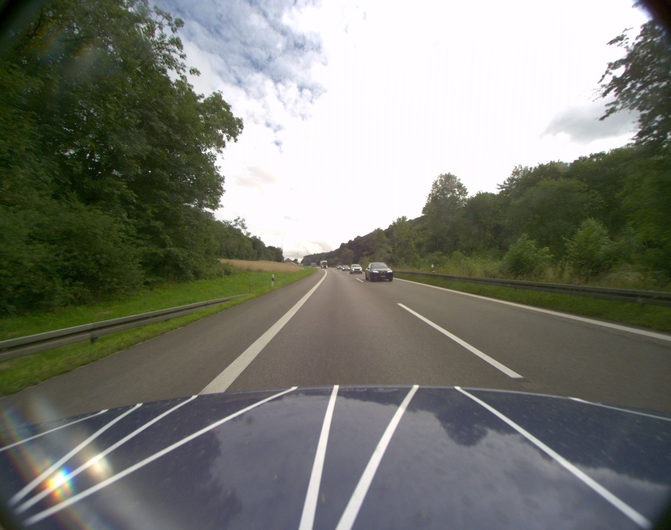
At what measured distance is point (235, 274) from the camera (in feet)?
75.2

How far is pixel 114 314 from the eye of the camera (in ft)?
27.8

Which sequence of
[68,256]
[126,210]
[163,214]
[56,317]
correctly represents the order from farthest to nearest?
[163,214] > [126,210] > [68,256] > [56,317]

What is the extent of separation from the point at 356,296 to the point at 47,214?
11.9 meters

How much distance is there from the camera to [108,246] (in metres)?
9.02

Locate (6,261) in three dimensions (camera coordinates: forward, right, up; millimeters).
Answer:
(5368, -7520, 145)

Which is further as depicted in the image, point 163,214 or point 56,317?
point 163,214

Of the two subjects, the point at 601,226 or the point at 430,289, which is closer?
the point at 430,289

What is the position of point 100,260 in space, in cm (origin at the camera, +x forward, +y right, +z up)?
(898, -902, 26)

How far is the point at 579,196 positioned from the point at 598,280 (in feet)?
68.3

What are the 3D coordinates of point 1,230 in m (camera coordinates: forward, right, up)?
(5.23, -7.45, 0.82)

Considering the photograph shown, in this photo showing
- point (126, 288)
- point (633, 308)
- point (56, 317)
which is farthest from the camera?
point (126, 288)

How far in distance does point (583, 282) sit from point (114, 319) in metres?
16.3

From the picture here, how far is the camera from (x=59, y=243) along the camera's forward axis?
753cm

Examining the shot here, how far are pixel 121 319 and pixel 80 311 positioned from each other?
199 cm

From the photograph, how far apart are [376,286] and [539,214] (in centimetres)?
2255

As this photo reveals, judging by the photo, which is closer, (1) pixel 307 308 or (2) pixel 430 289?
(1) pixel 307 308

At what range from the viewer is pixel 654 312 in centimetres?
551

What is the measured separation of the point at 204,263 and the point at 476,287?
60.0 feet

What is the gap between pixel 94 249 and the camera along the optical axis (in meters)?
8.86

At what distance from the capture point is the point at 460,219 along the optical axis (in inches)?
2365

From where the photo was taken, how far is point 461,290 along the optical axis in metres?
12.5

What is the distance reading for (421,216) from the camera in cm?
6015
